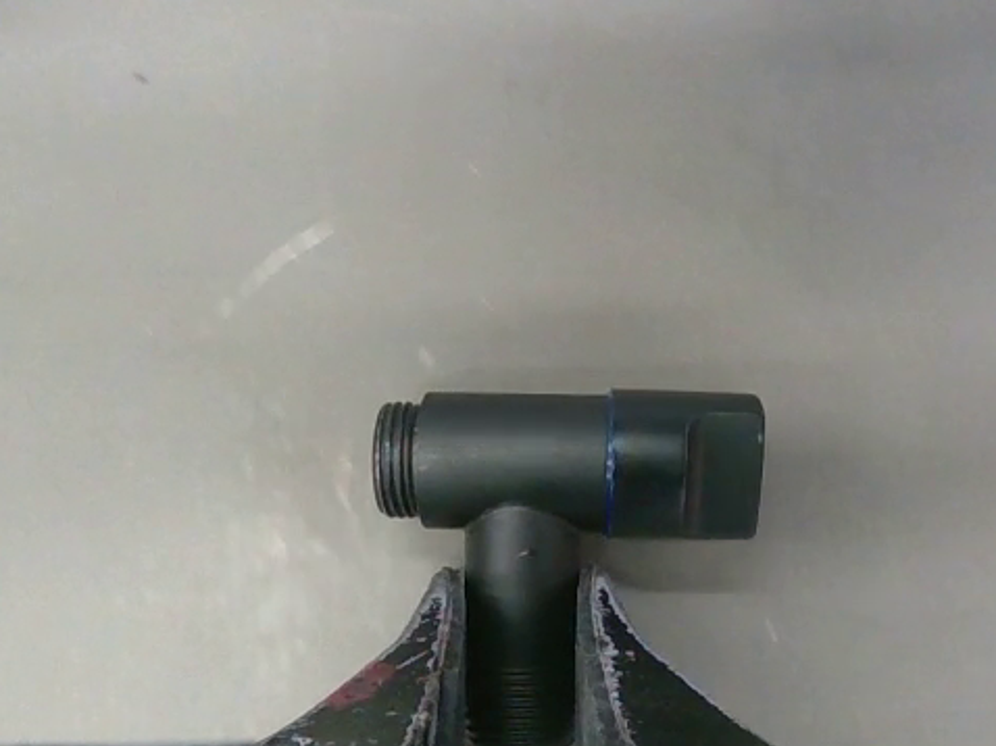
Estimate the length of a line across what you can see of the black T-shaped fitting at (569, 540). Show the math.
Physical span ≈ 5.9 cm
Endpoints: (568, 397), (572, 745)
Span in pixels = √((572 − 568)² + (745 − 397)²) = 348 px
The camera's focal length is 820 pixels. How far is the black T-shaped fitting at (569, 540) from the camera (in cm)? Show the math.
Depth = focal length × physical span / span in pixels = 820 × 5.9 / 348 = 13.9 cm
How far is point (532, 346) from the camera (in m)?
0.160
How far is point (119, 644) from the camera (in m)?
0.152
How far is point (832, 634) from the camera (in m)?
0.162
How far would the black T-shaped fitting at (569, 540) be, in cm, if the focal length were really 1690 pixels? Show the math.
Depth = focal length × physical span / span in pixels = 1690 × 5.9 / 348 = 28.7 cm
